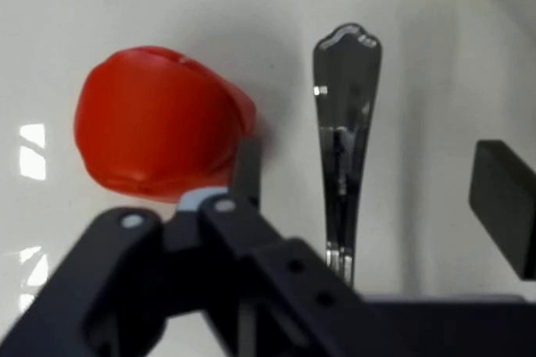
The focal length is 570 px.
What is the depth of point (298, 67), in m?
0.217
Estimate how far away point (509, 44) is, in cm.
20.7
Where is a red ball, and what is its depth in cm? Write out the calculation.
Pixel: (158, 122)
Edge pixels: (127, 194), (189, 58)
Size in pixels = √((189 − 127)² + (194 − 58)²) = 149 px
Real size ≈ 4.7 cm
Distance from the camera = focal length × real size ÷ size in pixels = 570 × 4.7 ÷ 149 = 18.0 cm
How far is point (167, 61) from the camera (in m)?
0.181
